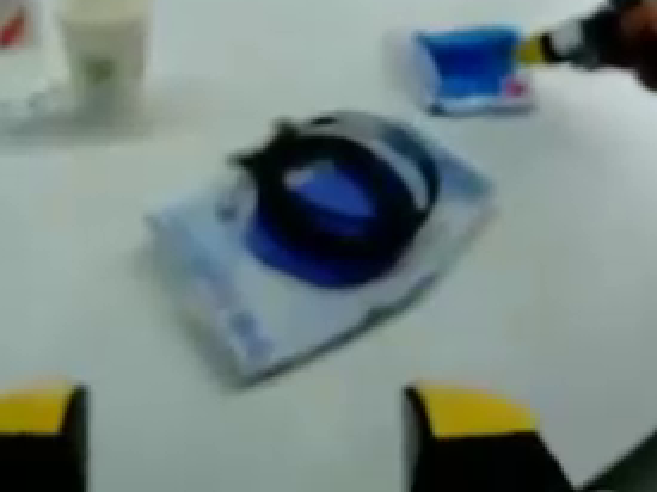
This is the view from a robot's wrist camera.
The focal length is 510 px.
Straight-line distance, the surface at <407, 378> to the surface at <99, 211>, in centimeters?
19 centimeters
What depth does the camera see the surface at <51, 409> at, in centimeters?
9 centimeters
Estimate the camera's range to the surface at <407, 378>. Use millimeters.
256 millimeters
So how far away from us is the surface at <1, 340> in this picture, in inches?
8 inches
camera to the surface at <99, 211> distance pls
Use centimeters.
27 centimeters
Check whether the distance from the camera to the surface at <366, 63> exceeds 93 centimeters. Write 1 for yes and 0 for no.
0
